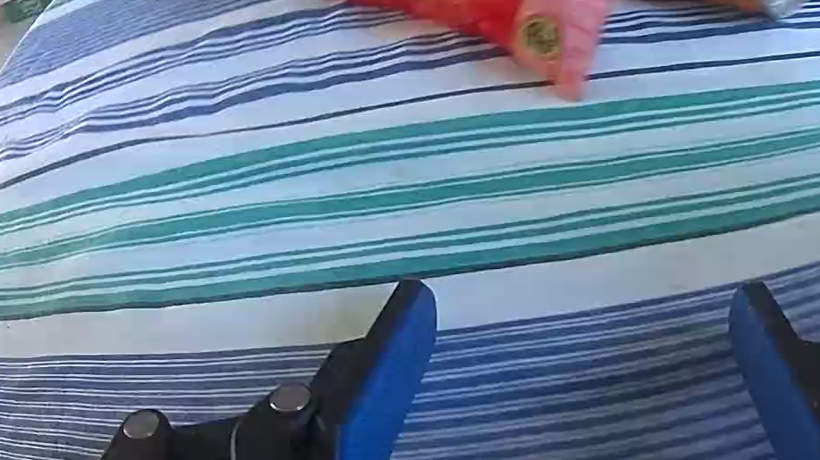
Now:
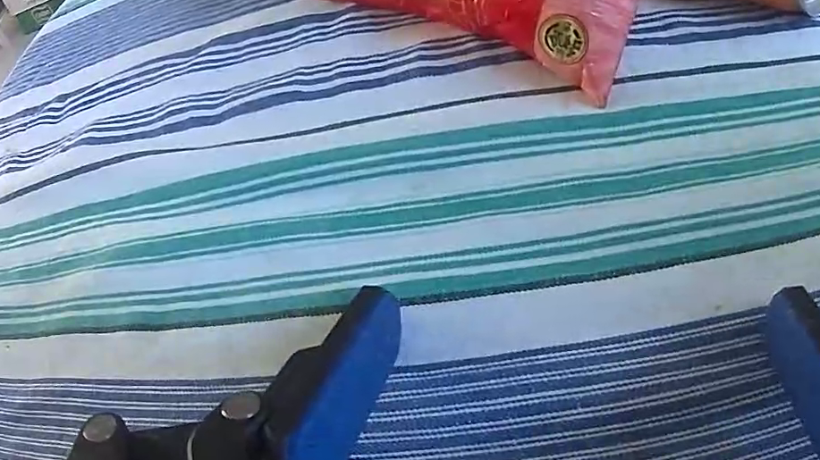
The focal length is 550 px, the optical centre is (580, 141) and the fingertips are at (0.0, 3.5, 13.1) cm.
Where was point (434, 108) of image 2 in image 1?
[417, 100]
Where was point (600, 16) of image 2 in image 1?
[575, 16]
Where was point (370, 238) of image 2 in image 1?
[356, 220]
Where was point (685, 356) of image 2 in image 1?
[648, 329]
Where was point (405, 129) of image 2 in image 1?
[390, 120]
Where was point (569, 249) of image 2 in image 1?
[540, 231]
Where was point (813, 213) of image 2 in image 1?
[771, 201]
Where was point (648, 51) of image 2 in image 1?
[620, 49]
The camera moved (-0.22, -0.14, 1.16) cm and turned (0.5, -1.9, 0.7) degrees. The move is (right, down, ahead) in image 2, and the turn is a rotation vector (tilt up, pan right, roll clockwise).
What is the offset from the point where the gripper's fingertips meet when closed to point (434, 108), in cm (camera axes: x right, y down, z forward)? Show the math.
Same point in image 1: (417, 100)
Lens distortion: small
With the camera's turn undone = (417, 100) rotated by (-0.5, 1.9, -0.7) degrees = (436, 107)
Parallax in x = 436 - 434 = 2 px, too small to triangulate
Depth by eye ≈ 15.8 cm
Right of the camera = (x - centre x) * depth / focal length = (434 - 580) * 15.8 / 550 = -4.2 cm
Down from the camera = (y - centre y) * depth / focal length = (108 - 141) * 15.8 / 550 = -0.9 cm
From the fingertips = (right, down, depth) - fingertips = (-4.2, -0.9, 15.8) - (0.0, 3.5, 13.1) = (-4.2, -4.4, 2.7) cm
Between the fingers? no
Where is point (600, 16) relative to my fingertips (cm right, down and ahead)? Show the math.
Same point in image 1: (575, 16)
Lens distortion: small
With the camera's turn undone = (575, 16) rotated by (-0.5, 1.9, -0.7) degrees = (592, 21)
Parallax in x = 592 - 600 = -8 px, too small to triangulate
Depth by eye ≈ 14.8 cm
Right of the camera = (x - centre x) * depth / focal length = (600 - 580) * 14.8 / 550 = 0.5 cm
Down from the camera = (y - centre y) * depth / focal length = (16 - 141) * 14.8 / 550 = -3.4 cm
From the fingertips = (right, down, depth) - fingertips = (0.5, -3.4, 14.8) - (0.0, 3.5, 13.1) = (0.5, -6.9, 1.7) cm
Between the fingers? no
